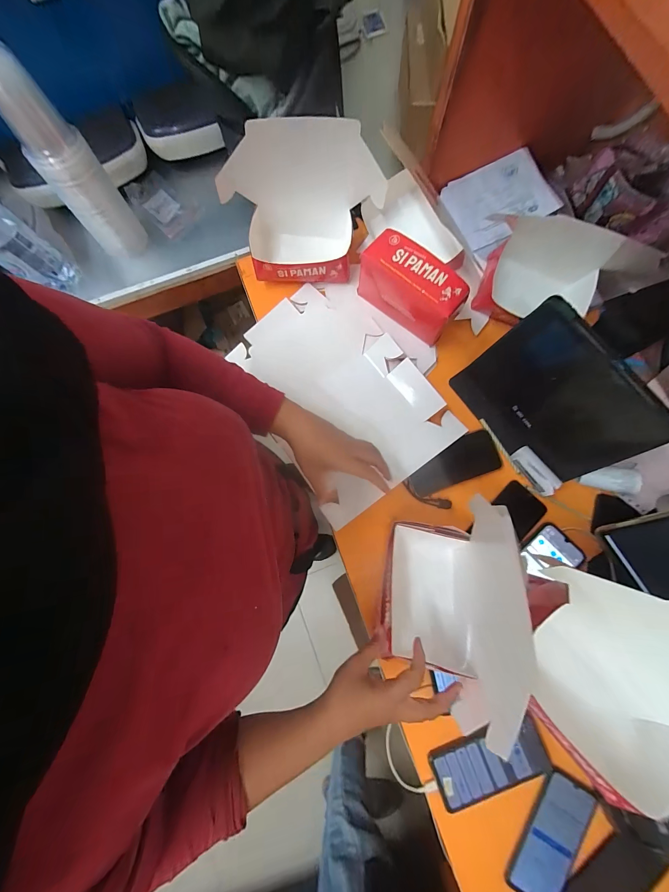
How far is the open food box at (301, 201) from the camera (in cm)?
53.3
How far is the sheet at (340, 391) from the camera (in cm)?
55.7
